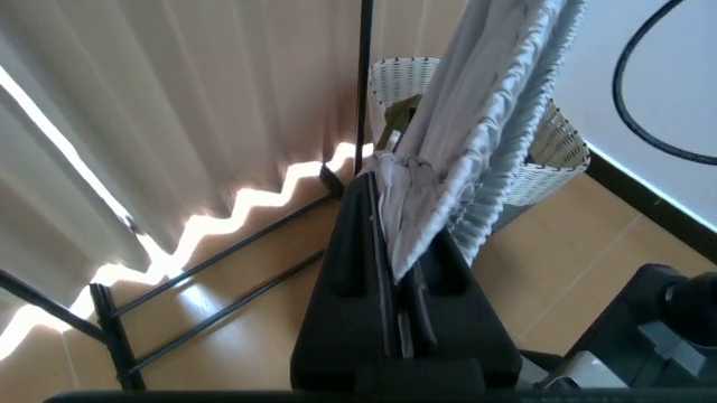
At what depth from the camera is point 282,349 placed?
0.971m

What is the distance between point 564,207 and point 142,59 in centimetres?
129.3

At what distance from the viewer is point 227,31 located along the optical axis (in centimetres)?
76.6

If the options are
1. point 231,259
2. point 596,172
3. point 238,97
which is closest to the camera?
point 238,97

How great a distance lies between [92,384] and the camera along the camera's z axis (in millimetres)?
898

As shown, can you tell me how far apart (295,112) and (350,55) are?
0.217 m

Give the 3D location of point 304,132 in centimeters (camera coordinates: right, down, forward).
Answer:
(-14.9, -20.7, 110.5)

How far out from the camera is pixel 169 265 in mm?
1075

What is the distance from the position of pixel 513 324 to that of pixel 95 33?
1.156 m

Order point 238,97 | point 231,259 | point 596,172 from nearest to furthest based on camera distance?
point 238,97, point 231,259, point 596,172

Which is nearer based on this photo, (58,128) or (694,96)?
(58,128)

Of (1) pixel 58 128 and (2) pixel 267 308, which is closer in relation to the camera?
(1) pixel 58 128

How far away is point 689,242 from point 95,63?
1.719 metres

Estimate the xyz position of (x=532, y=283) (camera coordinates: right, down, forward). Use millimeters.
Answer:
(536, 247, 1090)

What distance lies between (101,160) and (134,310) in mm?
452

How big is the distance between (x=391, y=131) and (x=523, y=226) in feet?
2.292

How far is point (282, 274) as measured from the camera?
1082 mm

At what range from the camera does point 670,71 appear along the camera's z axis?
1.050 m

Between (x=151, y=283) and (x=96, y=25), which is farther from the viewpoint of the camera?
(x=151, y=283)

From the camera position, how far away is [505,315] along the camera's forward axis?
3.351ft

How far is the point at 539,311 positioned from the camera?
104.1 centimetres

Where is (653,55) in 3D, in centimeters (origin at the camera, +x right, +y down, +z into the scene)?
(88.0, -42.8, 106.2)

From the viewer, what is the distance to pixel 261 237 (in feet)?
3.759
